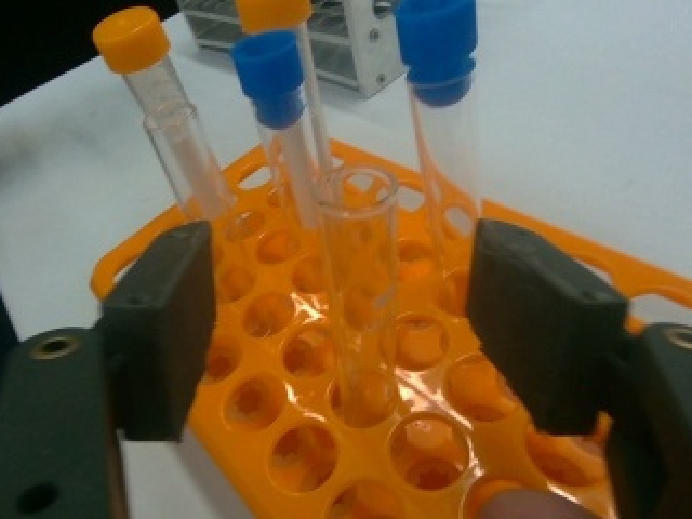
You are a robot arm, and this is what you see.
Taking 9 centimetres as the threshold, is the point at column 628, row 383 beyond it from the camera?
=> No
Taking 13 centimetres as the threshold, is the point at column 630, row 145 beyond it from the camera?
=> Yes
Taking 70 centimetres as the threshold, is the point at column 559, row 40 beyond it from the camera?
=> No
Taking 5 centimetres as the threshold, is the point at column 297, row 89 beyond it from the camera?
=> Yes
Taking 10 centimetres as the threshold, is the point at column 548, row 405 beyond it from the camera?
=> No
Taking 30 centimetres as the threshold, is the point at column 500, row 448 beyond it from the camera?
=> No
